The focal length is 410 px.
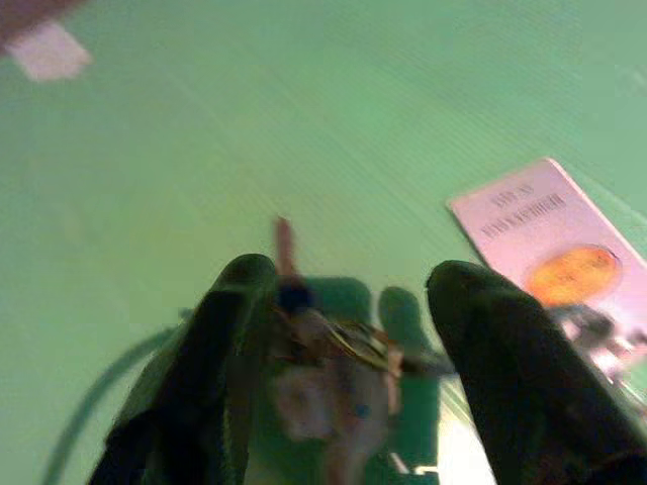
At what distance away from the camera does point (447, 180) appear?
16.4 centimetres

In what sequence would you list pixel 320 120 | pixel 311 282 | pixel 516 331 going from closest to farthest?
pixel 516 331 → pixel 311 282 → pixel 320 120

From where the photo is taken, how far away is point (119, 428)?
0.201ft

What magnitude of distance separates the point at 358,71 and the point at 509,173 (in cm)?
8.4

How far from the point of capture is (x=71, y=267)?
0.561 feet

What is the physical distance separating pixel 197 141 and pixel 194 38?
0.224 ft

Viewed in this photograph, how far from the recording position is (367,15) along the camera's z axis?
0.205 meters

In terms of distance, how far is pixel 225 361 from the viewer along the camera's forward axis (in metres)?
0.063

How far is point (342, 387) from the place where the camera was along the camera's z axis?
0.125m

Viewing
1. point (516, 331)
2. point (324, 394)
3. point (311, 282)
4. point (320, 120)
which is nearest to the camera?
point (516, 331)

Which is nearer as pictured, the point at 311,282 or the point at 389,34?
the point at 311,282

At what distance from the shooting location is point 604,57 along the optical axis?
0.178 metres

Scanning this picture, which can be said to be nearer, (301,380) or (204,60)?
(301,380)

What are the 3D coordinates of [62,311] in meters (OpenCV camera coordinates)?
(-0.106, 0.027, 0.164)

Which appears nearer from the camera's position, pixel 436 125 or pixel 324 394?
pixel 324 394

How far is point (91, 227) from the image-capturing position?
177 millimetres

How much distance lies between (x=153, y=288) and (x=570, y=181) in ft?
0.550

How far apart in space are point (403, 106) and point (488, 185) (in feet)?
0.170

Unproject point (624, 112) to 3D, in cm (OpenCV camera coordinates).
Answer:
(12.2, -5.4, 16.7)

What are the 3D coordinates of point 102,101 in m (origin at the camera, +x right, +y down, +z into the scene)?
(-0.113, -0.073, 0.207)

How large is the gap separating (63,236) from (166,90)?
0.085 m

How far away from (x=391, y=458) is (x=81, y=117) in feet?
0.682

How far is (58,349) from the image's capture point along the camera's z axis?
0.517ft
